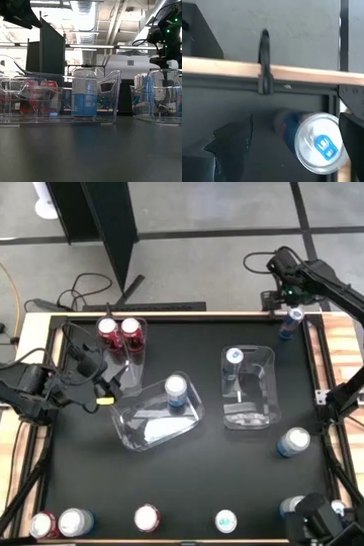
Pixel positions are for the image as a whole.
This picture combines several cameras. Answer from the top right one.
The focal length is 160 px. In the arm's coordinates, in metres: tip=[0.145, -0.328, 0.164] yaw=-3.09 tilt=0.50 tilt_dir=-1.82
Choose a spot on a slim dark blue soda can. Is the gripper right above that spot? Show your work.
Slim dark blue soda can: at (319, 144)
Going straight down, the gripper lands at: (270, 114)
Gap right in the picture ≈ 0.029 m
Gap up in the picture ≈ -0.024 m
Picture right, in the arm's axes = (cos(yaw), sin(yaw)) = (cos(-3.09), sin(-3.09)) = (-0.999, -0.052)
Picture up, in the arm's axes = (-sin(yaw), cos(yaw)) = (0.052, -0.999)
Move = gap right × picture right + gap up × picture up = 0.029 × (-0.999, -0.052) + (-0.024) × (0.052, -0.999) = (-0.030, 0.022) m
New position = tip + move = (0.145, -0.328) + (-0.030, 0.022) = (0.115, -0.306) m
Distance to move = √((-0.030)² + 0.022²) = 0.037 m
Lined up (within 0.02 m)? 0.037 ≥ 0.02, so no
